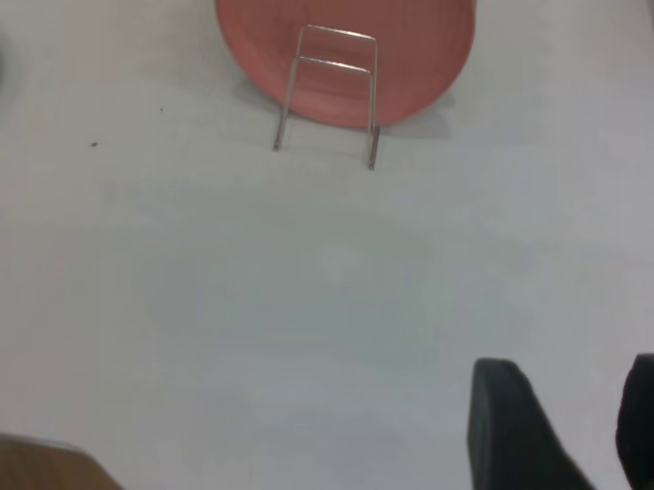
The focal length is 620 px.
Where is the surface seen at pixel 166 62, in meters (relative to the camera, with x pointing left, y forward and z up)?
(0.148, 0.596, 0.179)

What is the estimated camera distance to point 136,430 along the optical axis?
0.415 meters

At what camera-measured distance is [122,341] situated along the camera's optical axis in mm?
447

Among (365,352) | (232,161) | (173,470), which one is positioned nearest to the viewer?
(173,470)

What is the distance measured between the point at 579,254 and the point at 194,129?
1.135 ft

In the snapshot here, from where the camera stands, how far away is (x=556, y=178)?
21.80 inches

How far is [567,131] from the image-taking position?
0.584 meters

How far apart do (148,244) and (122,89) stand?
17.3cm

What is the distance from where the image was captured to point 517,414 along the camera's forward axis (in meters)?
0.101

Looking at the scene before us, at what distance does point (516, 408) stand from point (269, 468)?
1.093 ft

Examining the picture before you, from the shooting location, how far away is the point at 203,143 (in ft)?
1.798

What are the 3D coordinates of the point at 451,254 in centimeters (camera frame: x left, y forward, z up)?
(-10.5, 50.4, -0.4)

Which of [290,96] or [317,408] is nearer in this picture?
[317,408]

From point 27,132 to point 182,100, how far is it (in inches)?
5.31

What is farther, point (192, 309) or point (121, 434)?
point (192, 309)

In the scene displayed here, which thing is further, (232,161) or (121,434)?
(232,161)

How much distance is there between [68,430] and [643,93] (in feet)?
1.938

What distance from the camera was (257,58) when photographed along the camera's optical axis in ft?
1.775

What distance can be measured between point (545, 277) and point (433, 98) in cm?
17.2

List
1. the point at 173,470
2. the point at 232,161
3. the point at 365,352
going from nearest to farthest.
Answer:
the point at 173,470 < the point at 365,352 < the point at 232,161

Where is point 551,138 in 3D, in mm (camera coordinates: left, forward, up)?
(-212, 578, 104)

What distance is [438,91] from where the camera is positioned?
0.518 m

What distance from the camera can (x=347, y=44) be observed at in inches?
21.15
